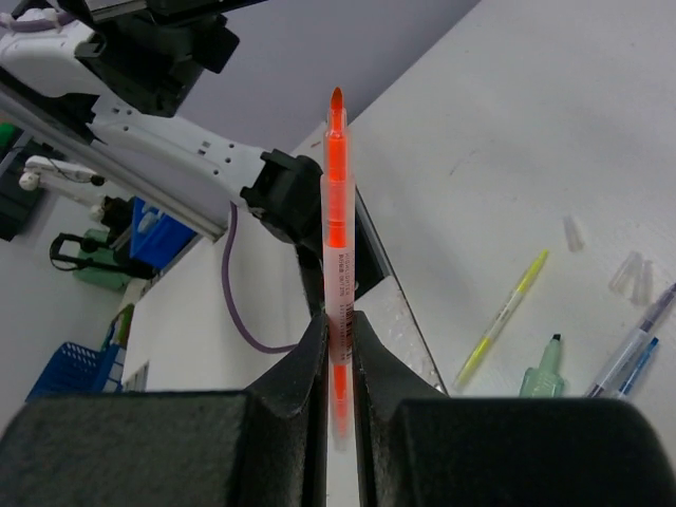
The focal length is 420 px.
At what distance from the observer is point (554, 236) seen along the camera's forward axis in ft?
1.190

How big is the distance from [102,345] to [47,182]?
141.0cm

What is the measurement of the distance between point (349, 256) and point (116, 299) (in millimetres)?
2951

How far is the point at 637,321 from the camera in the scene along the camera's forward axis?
0.291m

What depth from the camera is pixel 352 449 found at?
38.8cm

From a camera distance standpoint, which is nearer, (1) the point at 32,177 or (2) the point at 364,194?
(2) the point at 364,194

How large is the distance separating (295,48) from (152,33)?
463 mm

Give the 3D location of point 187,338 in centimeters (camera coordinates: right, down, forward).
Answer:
(-27.0, 13.4, 70.5)

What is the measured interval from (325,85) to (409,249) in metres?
0.373

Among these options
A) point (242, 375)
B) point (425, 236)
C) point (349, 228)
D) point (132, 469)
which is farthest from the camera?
point (242, 375)

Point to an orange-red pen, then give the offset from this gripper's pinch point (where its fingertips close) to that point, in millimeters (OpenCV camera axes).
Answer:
(336, 202), offset (-1, -35, -28)

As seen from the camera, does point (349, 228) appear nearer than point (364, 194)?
Yes

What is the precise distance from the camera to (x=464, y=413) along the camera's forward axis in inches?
1.33

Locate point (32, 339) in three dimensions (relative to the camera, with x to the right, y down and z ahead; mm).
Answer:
(-1651, 418, 2157)

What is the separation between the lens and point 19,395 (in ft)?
6.492

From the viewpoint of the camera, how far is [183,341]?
0.707 m

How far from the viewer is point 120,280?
8.672 ft

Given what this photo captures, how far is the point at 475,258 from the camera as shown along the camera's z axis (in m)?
0.405
